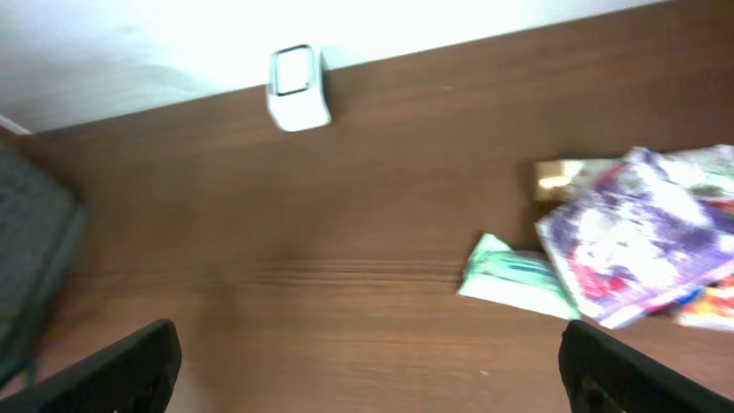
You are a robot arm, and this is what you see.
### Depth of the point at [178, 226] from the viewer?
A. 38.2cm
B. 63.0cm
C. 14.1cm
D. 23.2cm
B. 63.0cm

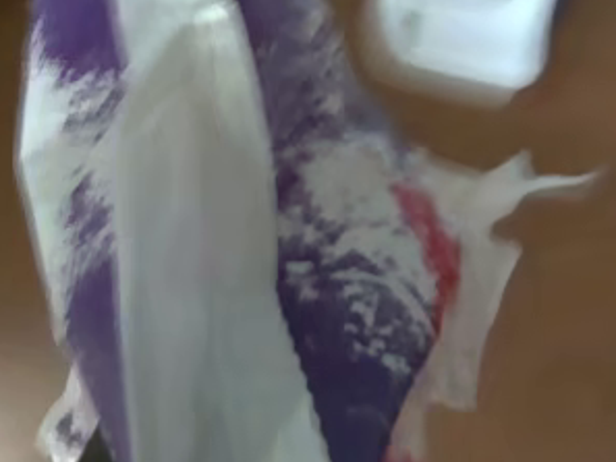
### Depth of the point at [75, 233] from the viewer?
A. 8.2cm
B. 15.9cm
A. 8.2cm

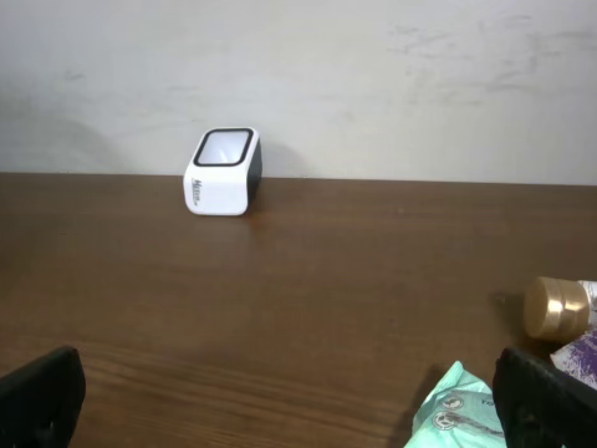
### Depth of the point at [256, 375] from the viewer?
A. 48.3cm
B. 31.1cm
B. 31.1cm

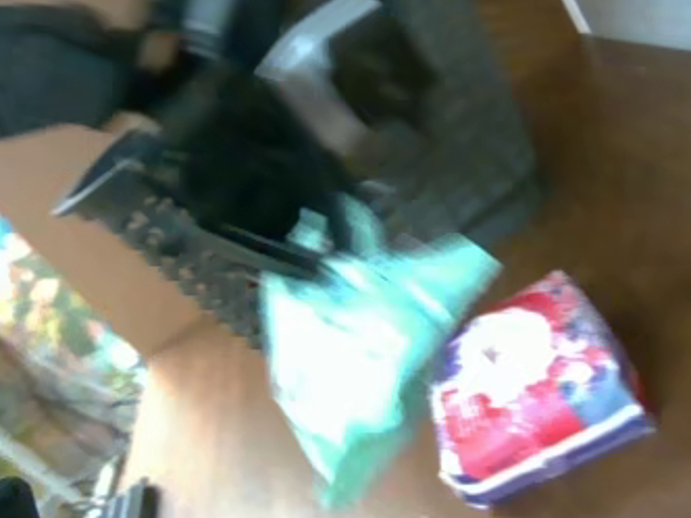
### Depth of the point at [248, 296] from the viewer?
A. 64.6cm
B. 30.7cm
A. 64.6cm

